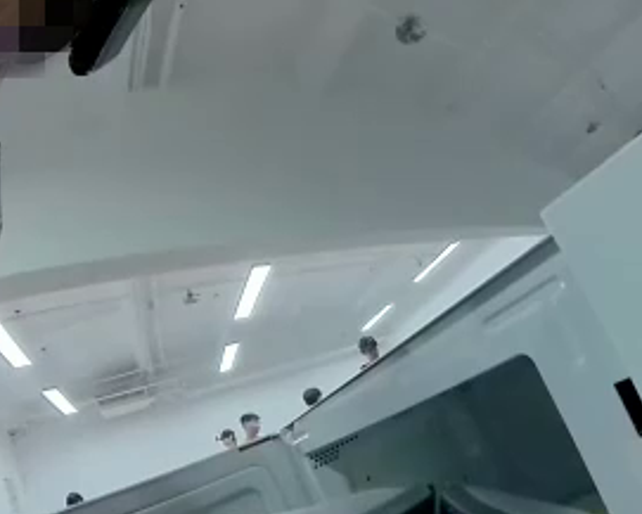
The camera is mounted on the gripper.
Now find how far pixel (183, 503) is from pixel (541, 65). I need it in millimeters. roughly 3993 mm
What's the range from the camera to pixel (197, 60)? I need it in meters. roughly 2.492 m
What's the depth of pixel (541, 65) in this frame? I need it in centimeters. roughly 289.3 cm
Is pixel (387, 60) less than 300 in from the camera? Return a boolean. true
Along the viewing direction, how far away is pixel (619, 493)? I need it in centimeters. roughly 8.5 cm
